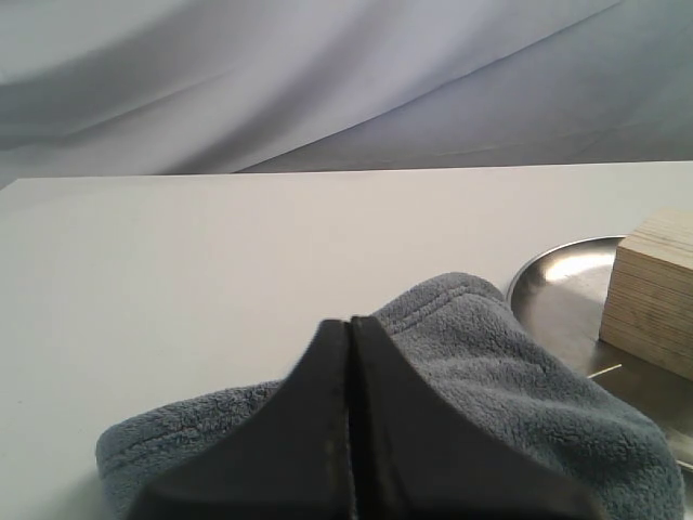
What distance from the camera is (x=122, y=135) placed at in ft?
3.847

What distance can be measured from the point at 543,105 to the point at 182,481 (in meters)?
1.131

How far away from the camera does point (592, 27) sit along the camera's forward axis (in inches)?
39.42

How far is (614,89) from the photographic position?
1.050 metres

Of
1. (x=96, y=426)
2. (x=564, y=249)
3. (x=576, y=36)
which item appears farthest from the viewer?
(x=576, y=36)

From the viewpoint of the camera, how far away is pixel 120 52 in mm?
1066

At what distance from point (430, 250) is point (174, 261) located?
9.82 inches

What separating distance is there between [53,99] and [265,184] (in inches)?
27.81

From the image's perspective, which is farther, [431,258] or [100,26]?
[100,26]

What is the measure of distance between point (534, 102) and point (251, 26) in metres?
0.575

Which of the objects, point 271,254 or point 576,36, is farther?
point 576,36

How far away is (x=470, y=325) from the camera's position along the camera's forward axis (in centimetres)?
24.9

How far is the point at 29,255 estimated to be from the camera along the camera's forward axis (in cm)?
55.2

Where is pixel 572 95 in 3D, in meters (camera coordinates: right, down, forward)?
(0.449, -0.276, 1.060)

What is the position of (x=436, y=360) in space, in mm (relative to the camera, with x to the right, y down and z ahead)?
(41, 56, 239)

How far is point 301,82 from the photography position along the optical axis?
3.546 ft

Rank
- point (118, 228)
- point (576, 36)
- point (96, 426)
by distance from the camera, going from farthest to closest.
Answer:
1. point (576, 36)
2. point (118, 228)
3. point (96, 426)

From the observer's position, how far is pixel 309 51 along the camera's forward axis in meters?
1.050

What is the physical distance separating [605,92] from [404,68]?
0.396 meters

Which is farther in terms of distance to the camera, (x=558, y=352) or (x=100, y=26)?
(x=100, y=26)

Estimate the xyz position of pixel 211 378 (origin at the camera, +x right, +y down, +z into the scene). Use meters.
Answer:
(-0.094, 0.101, 0.380)

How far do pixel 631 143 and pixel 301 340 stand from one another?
95.9cm

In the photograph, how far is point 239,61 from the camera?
3.508 feet
